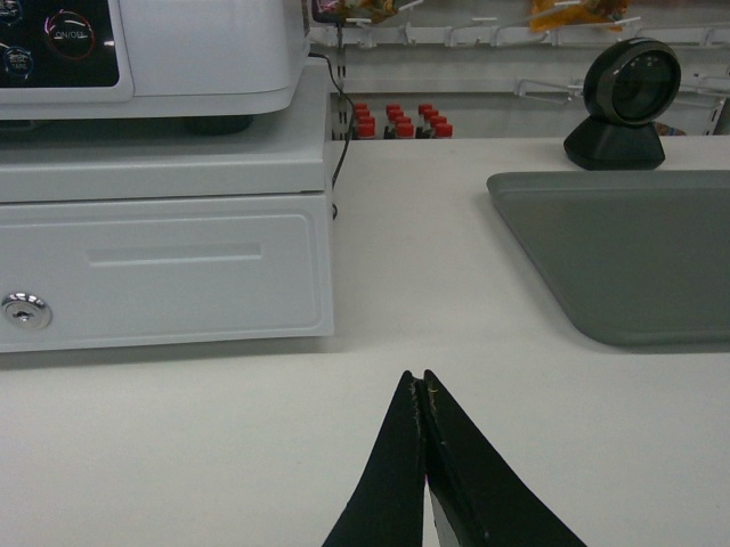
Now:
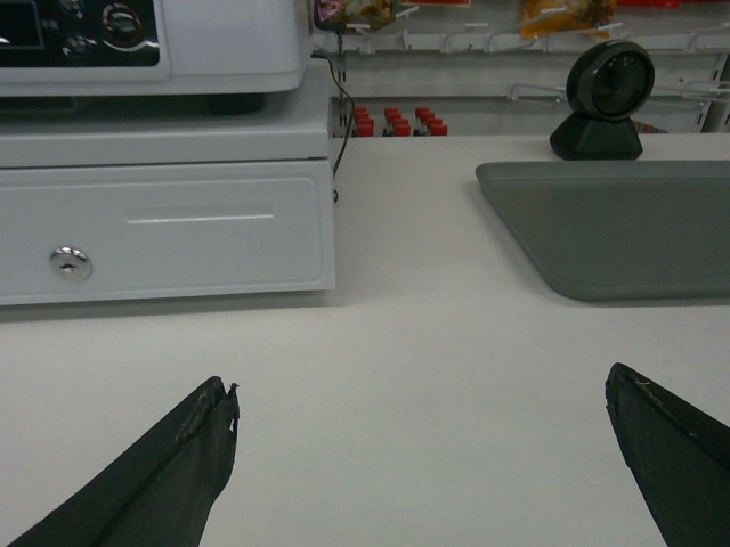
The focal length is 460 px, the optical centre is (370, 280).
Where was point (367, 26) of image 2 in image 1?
[368, 20]
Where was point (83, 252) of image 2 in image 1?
[40, 298]
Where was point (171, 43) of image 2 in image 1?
[133, 57]
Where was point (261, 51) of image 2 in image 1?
[243, 66]
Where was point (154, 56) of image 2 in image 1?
[112, 73]
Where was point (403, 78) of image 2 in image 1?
[405, 73]
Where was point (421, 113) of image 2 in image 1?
[424, 110]
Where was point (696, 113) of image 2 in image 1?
[710, 110]
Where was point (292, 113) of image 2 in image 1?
[283, 133]
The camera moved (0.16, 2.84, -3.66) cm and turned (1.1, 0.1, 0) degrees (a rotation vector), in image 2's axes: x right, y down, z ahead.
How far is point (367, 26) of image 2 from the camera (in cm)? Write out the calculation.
Same point in image 1: (368, 20)
Lens distortion: small
With the camera's turn undone = (368, 20) rotated by (-1.1, -0.1, 0) degrees = (367, 32)
Shift in y = 32 - 26 = 6 px, too small to triangulate
Estimated depth ≈ 99.0 cm
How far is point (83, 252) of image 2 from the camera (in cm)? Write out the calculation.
Same point in image 1: (40, 298)
Lens distortion: small
With the camera's turn undone = (40, 298) rotated by (-1.1, -0.1, 0) degrees = (38, 307)
Shift in y = 307 - 252 = 55 px
Pixels from centre = 307 - 280 = 27 px
Depth = (focal length × move down - pixels from centre × move ahead) / shift = (460 × 2.84 - 27 × (-3.66)) / 55 = (1306.4 - (-98.82)) / 55 = 1405.22 / 55 = 25.5 cm
